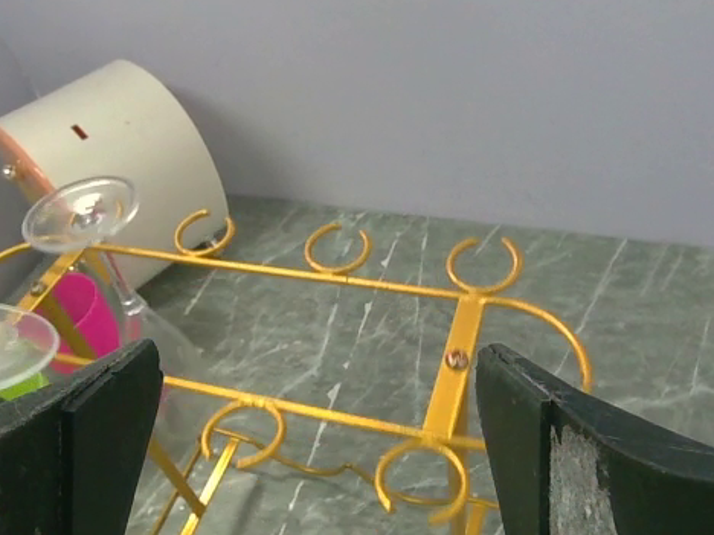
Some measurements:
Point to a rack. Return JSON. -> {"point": [456, 362]}
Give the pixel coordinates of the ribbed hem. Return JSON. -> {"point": null}
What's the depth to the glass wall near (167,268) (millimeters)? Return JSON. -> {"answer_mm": null}
